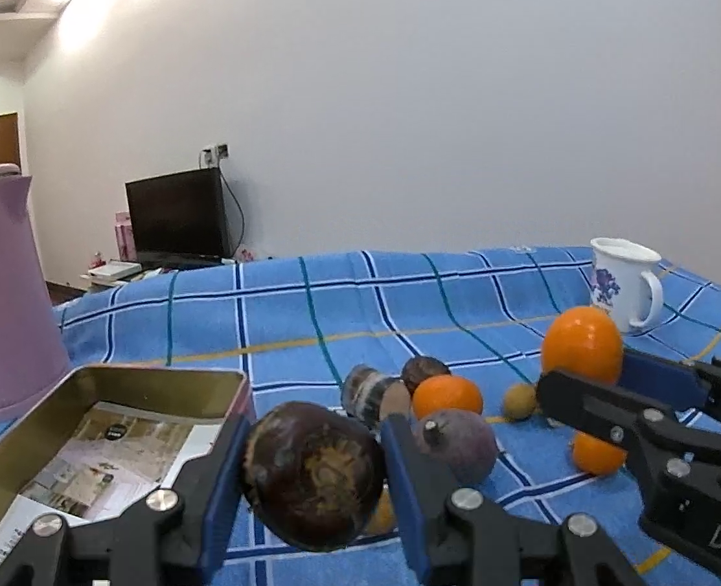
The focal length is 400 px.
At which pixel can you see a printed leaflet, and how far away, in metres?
(113, 462), 0.212 metres

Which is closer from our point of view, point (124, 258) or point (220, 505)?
point (220, 505)

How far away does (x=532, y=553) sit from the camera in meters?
0.063

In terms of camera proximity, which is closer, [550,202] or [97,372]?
[97,372]

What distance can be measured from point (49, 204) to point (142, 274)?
2012 mm

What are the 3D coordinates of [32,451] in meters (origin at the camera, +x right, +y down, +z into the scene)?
(-0.220, 0.104, 0.183)

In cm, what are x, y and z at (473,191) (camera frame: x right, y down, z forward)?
(41.6, -36.9, 137.2)

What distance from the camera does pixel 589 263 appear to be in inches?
20.51

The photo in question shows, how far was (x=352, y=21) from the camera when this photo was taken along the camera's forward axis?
1335 mm

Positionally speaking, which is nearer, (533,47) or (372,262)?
(372,262)

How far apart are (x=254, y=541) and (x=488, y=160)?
1.389m

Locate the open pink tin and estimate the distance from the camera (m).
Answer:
[103, 384], 0.257 m

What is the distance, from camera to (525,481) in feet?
0.669

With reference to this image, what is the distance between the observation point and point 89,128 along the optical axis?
2220 millimetres

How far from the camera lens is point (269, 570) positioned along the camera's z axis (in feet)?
0.502

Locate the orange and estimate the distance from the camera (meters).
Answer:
(583,346), 0.125 meters

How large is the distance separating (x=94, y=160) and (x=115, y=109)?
18.52 inches

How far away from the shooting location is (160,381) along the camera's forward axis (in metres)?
0.253

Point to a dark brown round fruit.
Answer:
(314, 475)

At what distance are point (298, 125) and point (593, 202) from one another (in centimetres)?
119.9

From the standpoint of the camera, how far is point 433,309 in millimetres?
450
